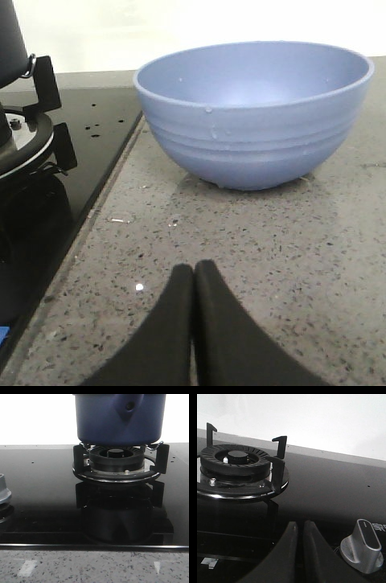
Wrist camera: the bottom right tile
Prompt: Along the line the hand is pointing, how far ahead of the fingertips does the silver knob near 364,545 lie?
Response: The silver knob near 364,545 is 4.5 cm ahead.

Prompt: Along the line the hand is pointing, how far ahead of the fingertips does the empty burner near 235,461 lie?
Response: The empty burner near 235,461 is 19.9 cm ahead.

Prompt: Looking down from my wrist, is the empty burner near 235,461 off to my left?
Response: yes

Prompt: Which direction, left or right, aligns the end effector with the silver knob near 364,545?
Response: My answer: right.

